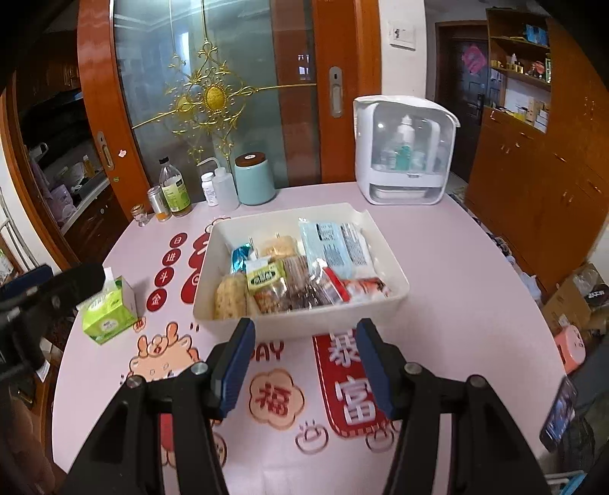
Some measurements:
<question>In the camera image, which one lacks the other on its right side: the green tissue pack or the teal canister?</question>
<answer>The teal canister.</answer>
<question>If a curtain were drawn across the photo starting from the right edge, would the green tissue pack be hidden before the centre is?</question>
<answer>No.</answer>
<question>Would a stick that only spans the distance from the camera to the green tissue pack be long enough to touch the teal canister from the camera?</question>
<answer>No.</answer>
<question>Suppose a lens blur is added that grows stronger with distance from the camera. Which of the green tissue pack or the teal canister would be less blurred?</question>
<answer>The green tissue pack.</answer>
<question>Trimming the picture strip by strip from its top, does the green tissue pack survive longer than the teal canister?</question>
<answer>Yes.</answer>
